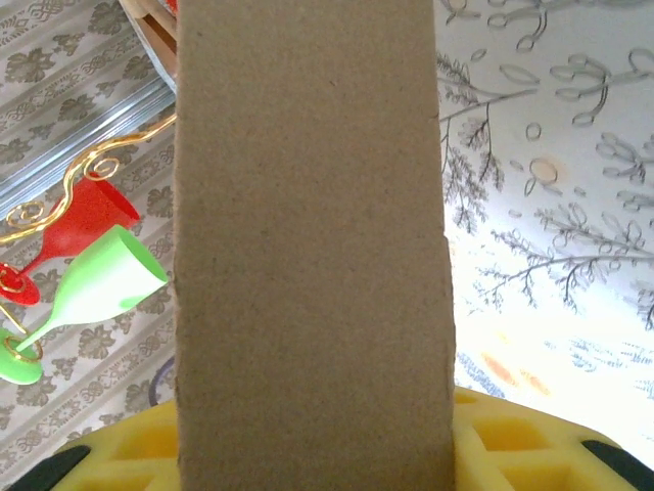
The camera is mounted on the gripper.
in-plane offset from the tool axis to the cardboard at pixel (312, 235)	0.4 cm left; 4.7 cm up
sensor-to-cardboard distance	6.1 cm
